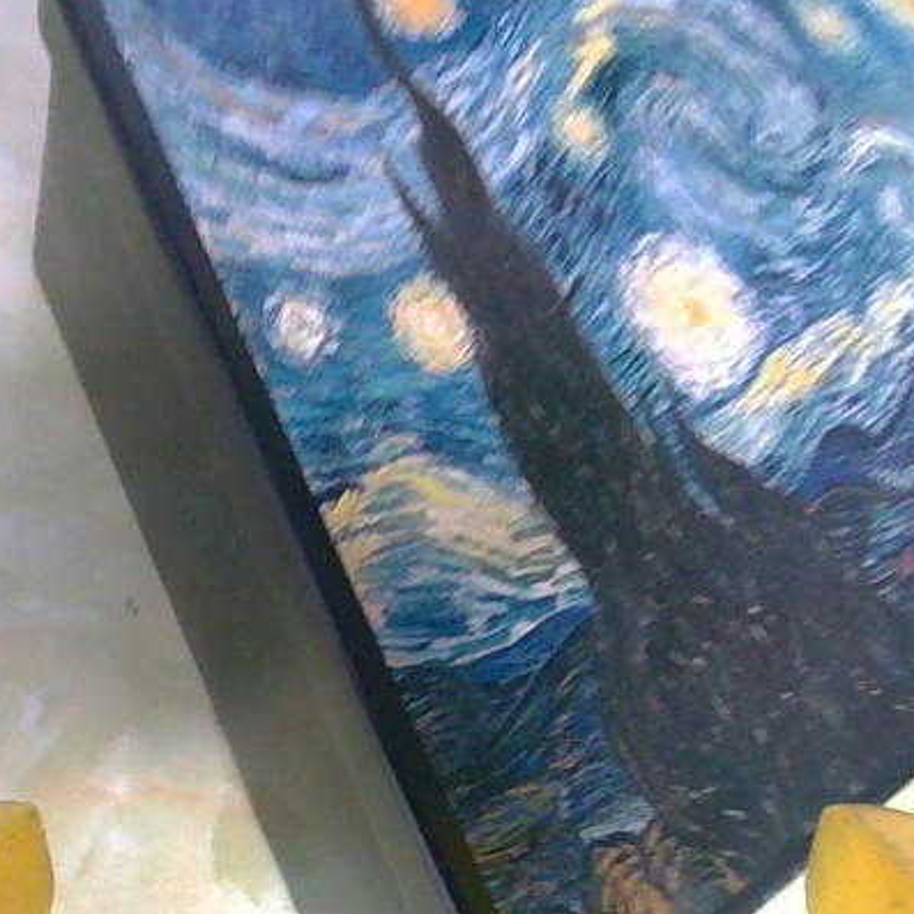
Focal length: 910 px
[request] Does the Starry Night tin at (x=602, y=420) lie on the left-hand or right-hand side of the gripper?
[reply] right
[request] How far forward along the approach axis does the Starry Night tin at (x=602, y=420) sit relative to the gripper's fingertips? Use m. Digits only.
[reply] 0.066
